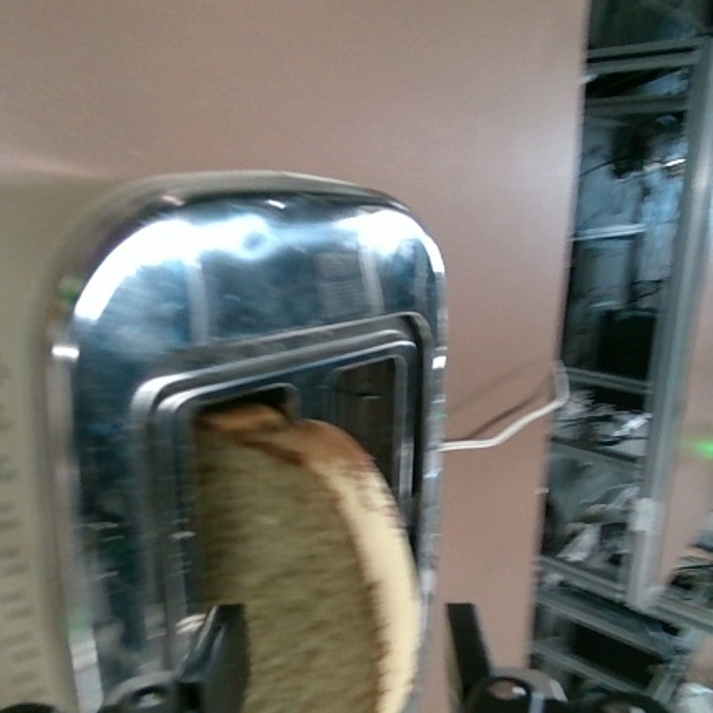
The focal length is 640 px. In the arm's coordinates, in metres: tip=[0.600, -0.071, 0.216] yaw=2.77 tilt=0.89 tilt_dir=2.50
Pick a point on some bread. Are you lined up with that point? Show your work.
Bread: pixel (300, 597)
Where the gripper would land if lowered vertically: (318, 618)
Offset right in the image ~ 0.000 m
Offset up in the image ~ 0.003 m
Image right, in the arm's axes = (cos(yaw), sin(yaw)) = (cos(2.77), sin(2.77)) = (-0.932, 0.363)
Image up, in the arm's axes = (-sin(yaw), cos(yaw)) = (-0.363, -0.932)
Move = offset right * image right + offset up * image up = 0.000 * (-0.932, 0.363) + 0.003 * (-0.363, -0.932) = (-0.001, -0.003) m
Goal = tip + move = (0.600, -0.071) + (-0.001, -0.003) = (0.599, -0.074) m
Length of the move = sqrt((-0.001)**2 + (-0.003)**2) = 0.003 m
Lined up (within 0.02 m)? 0.003 < 0.02, so yes
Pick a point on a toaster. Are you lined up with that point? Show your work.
Toaster: pixel (251, 314)
Where the gripper would land if lowered vertically: (318, 618)
Offset right in the image ~ 0.007 m (measured in the arm's xy plane; from this camera angle, the point appears left of the landing spot)
Offset up in the image ~ 0.078 m
Image right, in the arm's axes = (cos(yaw), sin(yaw)) = (cos(2.77), sin(2.77)) = (-0.932, 0.363)
Image up, in the arm's axes = (-sin(yaw), cos(yaw)) = (-0.363, -0.932)
Move = offset right * image right + offset up * image up = 0.007 * (-0.932, 0.363) + 0.078 * (-0.363, -0.932) = (-0.035, -0.070) m
Goal = tip + move = (0.600, -0.071) + (-0.035, -0.070) = (0.565, -0.141) m
Length of the move = sqrt((-0.035)**2 + (-0.070)**2) = 0.078 m
Lined up (within 0.02 m)? 0.078 >= 0.02, so no
